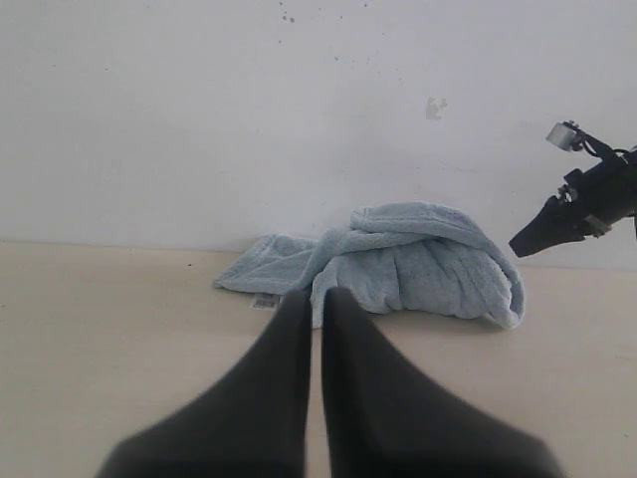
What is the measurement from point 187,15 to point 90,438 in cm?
43.8

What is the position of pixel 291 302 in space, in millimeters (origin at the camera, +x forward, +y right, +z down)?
(104, -5, 18)

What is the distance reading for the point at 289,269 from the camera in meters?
0.604

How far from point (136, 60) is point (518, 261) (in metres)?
0.587

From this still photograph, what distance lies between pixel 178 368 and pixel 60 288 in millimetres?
202

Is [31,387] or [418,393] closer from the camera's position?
[418,393]

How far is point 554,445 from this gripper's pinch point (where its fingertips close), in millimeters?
370

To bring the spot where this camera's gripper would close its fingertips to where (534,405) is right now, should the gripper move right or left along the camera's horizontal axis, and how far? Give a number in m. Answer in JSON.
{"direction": "right", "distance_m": 0.194}

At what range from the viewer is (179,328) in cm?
50.5

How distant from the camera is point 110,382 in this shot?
0.420 metres

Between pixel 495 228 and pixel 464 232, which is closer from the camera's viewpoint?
pixel 464 232

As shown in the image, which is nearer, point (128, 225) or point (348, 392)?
point (348, 392)

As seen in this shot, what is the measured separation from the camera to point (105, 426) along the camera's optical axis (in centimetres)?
37.5

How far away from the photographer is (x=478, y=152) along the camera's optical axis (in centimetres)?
66.1

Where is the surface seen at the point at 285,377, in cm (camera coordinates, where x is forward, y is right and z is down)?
(7.6, -0.5, 2.5)

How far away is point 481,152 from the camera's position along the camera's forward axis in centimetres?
66.1

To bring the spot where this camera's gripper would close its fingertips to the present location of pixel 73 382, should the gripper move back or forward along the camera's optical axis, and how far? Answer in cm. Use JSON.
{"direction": "forward", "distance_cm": 29.5}

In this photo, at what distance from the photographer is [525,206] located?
0.699 metres

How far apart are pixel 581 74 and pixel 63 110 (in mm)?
642

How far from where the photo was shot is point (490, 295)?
530mm

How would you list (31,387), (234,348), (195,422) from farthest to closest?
1. (234,348)
2. (31,387)
3. (195,422)

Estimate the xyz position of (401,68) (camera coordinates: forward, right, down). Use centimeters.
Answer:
(60.6, 10.5, -18.3)

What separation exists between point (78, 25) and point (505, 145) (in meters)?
0.543

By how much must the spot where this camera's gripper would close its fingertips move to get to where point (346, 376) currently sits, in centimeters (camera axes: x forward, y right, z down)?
(-4.3, 0.3, -0.7)

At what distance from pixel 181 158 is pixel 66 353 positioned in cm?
27.1

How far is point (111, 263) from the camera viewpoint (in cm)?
62.2

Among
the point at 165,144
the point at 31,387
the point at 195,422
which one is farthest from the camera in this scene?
the point at 165,144
